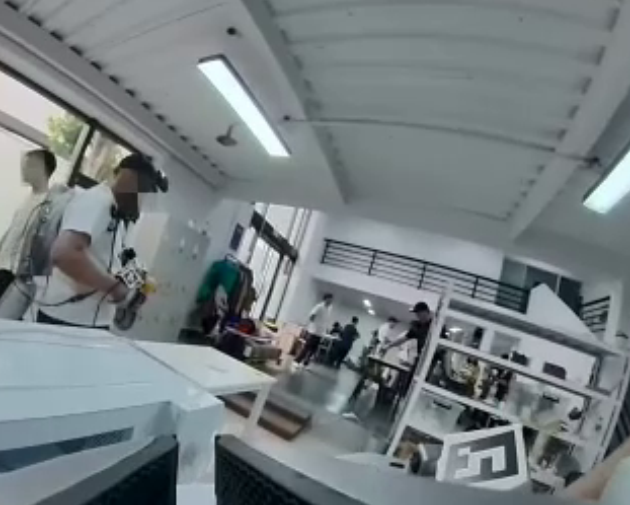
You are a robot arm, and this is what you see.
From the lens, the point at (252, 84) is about 245 centimetres away.
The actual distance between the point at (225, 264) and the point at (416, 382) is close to 314 centimetres.
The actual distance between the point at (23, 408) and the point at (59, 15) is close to 303 centimetres.
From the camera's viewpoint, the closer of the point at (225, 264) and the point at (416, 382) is the point at (416, 382).
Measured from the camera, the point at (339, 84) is 232 centimetres away.
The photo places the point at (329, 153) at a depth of 313 centimetres.
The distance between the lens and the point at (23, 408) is 16 centimetres.
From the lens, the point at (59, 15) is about 158 centimetres away.
